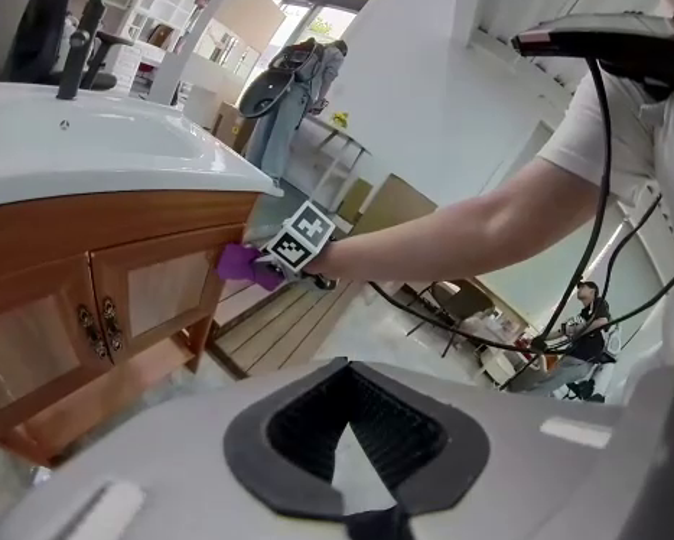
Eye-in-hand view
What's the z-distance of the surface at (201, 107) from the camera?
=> The camera is 2.33 m from the surface at (201, 107).
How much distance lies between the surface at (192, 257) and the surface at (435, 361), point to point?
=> It's about 2.06 m.
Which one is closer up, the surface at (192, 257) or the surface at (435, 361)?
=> The surface at (192, 257), it seems.
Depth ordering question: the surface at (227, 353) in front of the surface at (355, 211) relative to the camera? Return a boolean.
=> True
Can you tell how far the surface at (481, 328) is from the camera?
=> It's about 2.37 m away.
